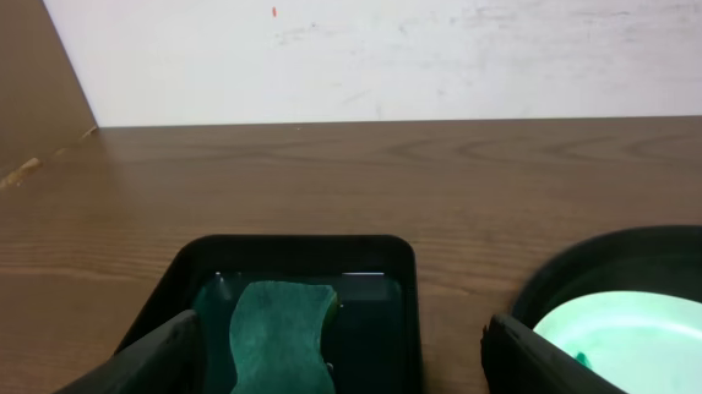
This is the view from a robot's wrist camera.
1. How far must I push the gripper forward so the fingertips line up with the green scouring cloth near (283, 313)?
Something like 0.136 m.
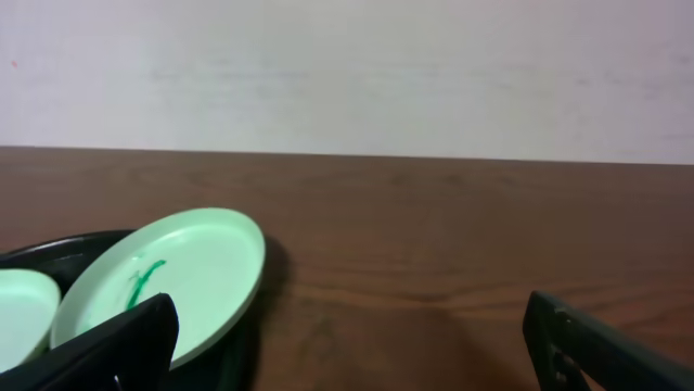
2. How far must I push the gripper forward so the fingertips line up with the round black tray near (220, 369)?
Something like 0.114 m.
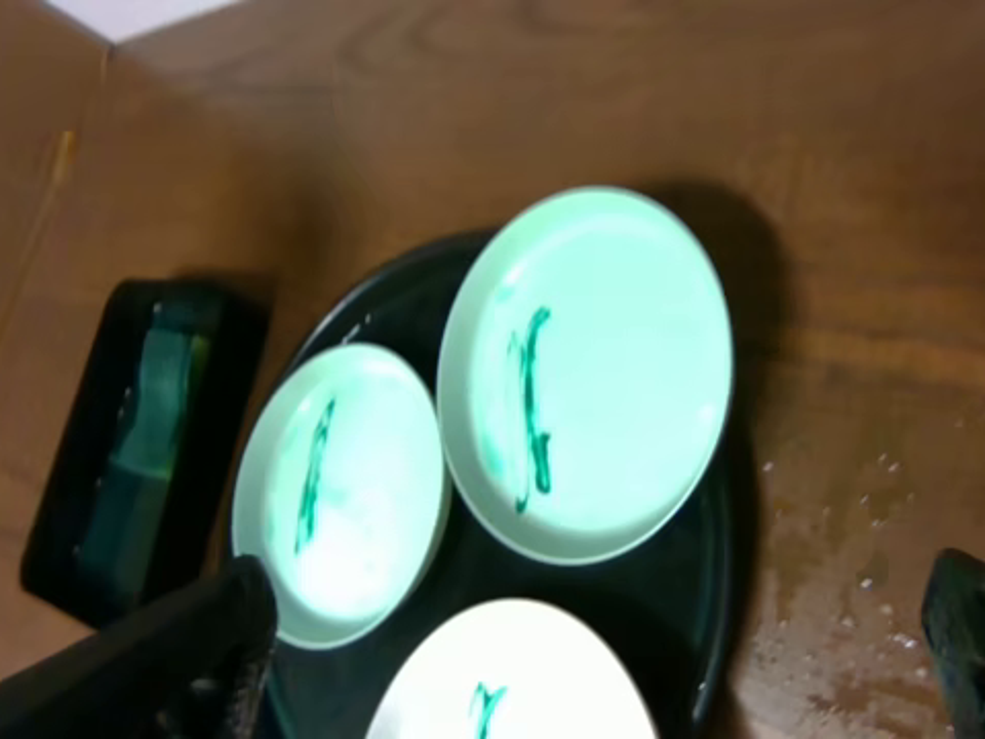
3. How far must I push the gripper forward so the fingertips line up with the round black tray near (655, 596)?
Something like 0.168 m.
